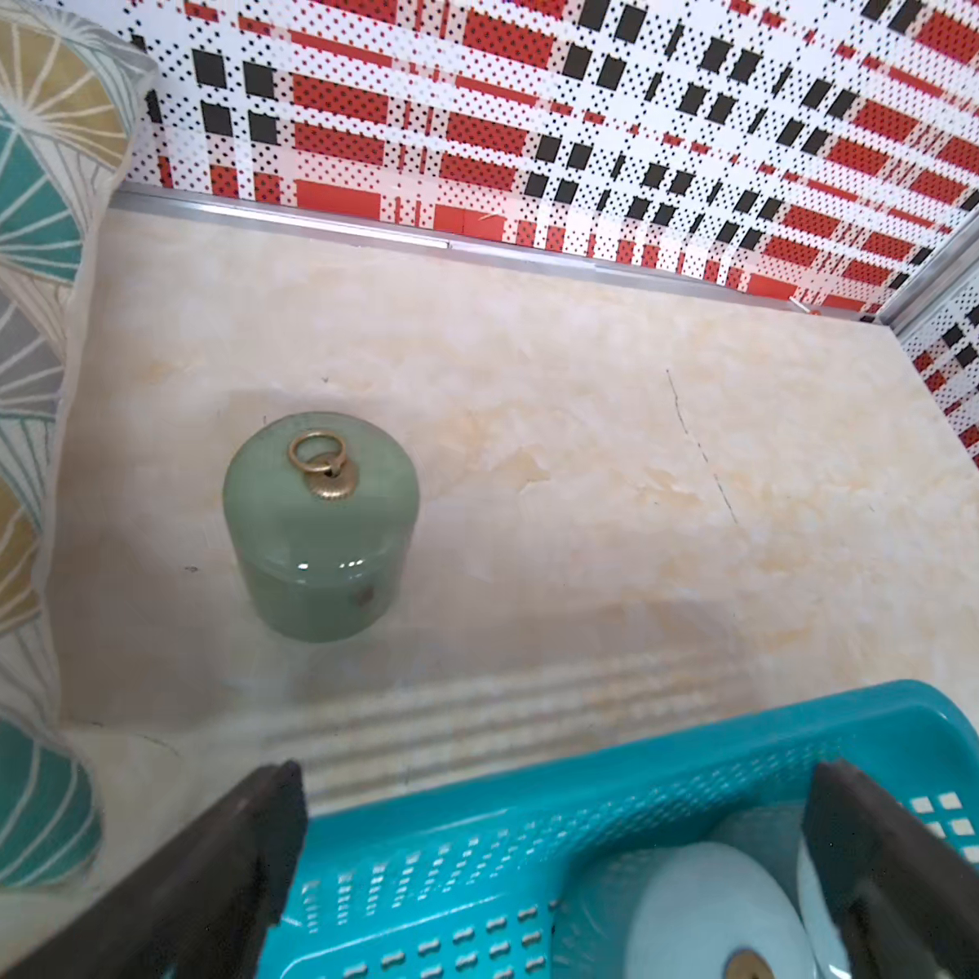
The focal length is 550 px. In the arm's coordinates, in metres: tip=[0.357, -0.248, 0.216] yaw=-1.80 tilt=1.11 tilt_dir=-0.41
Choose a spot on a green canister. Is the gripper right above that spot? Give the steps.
Green canister: at (323, 480)
Going straight down, the gripper lands at: (441, 839)
Offset right in the picture ≈ -0.063 m
Offset up in the picture ≈ 0.123 m
Picture right, in the arm's axes = (cos(yaw), sin(yaw)) = (cos(-1.80), sin(-1.80)) = (-0.227, -0.974)
Picture up, in the arm's axes = (-sin(yaw), cos(yaw)) = (0.974, -0.227)
Move = offset right × picture right + offset up × picture up = -0.063 × (-0.227, -0.974) + 0.123 × (0.974, -0.227) = (0.134, 0.033) m
Goal = tip + move = (0.357, -0.248) + (0.134, 0.033) = (0.491, -0.215) m
Distance to move = √(0.134² + 0.033²) = 0.138 m
Lined up (within 0.02 m)? 0.138 ≥ 0.02, so no
